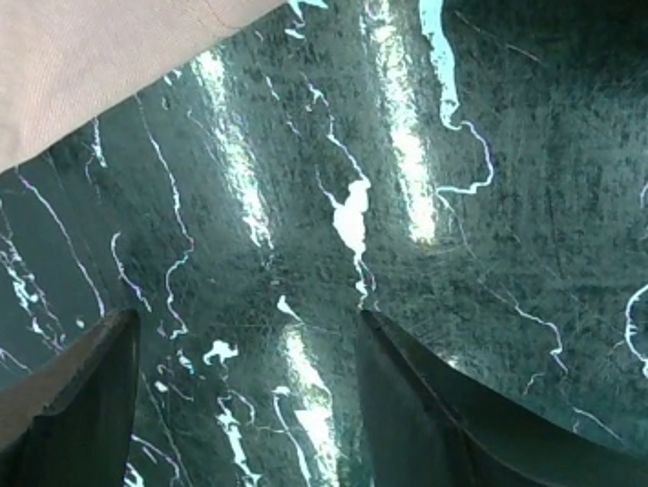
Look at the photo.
Prompt: Pick the farther one: the point at <30, 484> or the point at <316, 90>.
Response: the point at <316, 90>

Prompt: Of the point at <70, 416> and the point at <537, 239>, which is a longer way from the camera?
Response: the point at <537, 239>

Prompt: From where this photo was taken, how far away is the point at <234, 433>?
Response: 32.6 cm

Prompt: What is the distance between the camera and the point at <614, 174>?
Response: 18.4 cm

